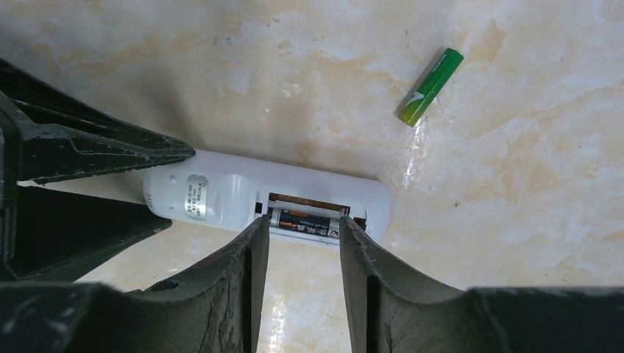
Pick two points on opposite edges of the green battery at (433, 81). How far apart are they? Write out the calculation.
Actual span ~ 4.2 cm
Opposite edges: (405, 121), (456, 51)
Span in pixels = sqrt((456 - 405)**2 + (121 - 51)**2) = 87 px
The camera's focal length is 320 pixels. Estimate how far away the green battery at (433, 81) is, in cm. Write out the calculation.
Depth = focal length * actual span / span in pixels = 320 * 4.2 / 87 = 15.4 cm
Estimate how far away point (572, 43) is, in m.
0.164
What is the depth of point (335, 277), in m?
0.212
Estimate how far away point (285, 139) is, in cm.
18.6
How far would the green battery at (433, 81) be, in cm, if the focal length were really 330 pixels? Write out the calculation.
Depth = focal length * actual span / span in pixels = 330 * 4.2 / 87 = 15.9 cm
